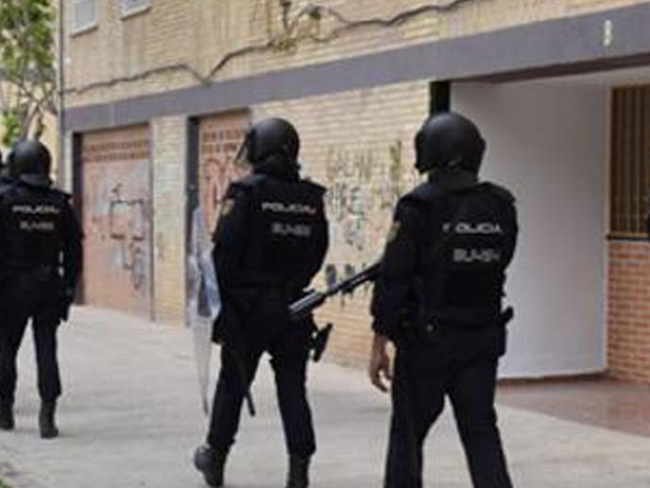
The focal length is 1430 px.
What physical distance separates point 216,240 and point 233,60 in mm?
8372

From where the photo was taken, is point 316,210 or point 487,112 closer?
point 316,210

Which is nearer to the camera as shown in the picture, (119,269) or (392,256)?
(392,256)

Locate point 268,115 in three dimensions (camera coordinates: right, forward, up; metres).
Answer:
(-0.56, 14.30, 1.27)

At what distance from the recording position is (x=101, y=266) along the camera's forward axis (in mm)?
19810

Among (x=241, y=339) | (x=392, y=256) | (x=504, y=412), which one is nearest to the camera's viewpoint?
(x=392, y=256)

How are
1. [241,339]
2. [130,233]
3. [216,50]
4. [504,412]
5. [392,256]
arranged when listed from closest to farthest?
[392,256] < [241,339] < [504,412] < [216,50] < [130,233]

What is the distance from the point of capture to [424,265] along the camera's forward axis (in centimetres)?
582

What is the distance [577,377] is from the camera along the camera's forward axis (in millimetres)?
11829

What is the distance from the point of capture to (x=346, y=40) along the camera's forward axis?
12862 mm

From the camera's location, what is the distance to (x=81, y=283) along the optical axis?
20.4 m

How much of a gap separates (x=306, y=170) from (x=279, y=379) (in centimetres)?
649

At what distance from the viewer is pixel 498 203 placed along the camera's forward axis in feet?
19.1

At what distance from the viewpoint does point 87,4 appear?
65.6 feet

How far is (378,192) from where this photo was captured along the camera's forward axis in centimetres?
1223

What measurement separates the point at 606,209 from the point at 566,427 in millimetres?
2783

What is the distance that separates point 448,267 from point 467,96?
5799 millimetres

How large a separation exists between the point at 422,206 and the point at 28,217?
3.91 meters

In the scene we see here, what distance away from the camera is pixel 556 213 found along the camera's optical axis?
11579 mm

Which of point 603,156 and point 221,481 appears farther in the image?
point 603,156

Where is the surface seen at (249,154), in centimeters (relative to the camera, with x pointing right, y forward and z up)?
(-37, 706, 44)

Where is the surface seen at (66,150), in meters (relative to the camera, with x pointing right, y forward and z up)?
(-3.72, 20.77, 1.34)

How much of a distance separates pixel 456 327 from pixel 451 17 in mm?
5835
